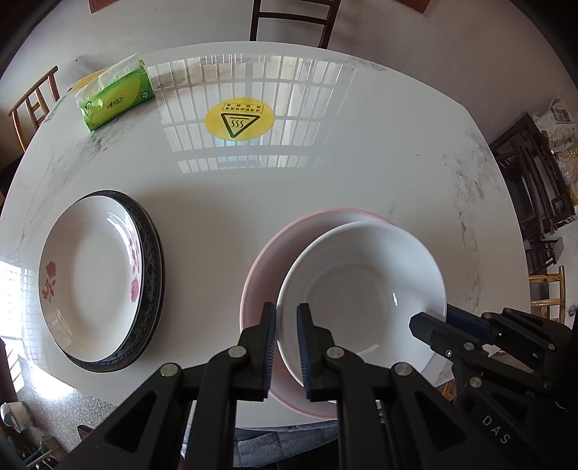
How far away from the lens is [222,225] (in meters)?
0.226

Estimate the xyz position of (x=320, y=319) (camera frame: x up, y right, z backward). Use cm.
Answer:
(-5.2, 2.7, -15.9)

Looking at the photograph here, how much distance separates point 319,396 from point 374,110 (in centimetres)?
42.4

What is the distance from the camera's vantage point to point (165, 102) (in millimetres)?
266

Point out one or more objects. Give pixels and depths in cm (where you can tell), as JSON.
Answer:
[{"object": "white bowl", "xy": [361, 289], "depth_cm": 16.4}, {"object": "pink bowl", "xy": [264, 253]}]

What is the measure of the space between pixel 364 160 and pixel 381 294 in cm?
20.0

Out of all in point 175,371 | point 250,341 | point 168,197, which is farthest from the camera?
point 168,197

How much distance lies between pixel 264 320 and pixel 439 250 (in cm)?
27.8

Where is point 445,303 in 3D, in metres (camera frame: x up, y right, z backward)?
(-0.037, 0.109, -0.118)

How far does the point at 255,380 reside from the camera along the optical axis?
0.071m

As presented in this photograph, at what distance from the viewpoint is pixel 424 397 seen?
0.169ft

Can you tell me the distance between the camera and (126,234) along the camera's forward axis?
181mm

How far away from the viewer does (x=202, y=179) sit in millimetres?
237

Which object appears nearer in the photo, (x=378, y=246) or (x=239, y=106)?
(x=378, y=246)

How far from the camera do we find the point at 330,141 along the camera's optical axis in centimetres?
27.8

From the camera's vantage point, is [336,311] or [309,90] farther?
[309,90]

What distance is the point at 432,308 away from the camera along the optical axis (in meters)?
0.126

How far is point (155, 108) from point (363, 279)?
15.13 inches
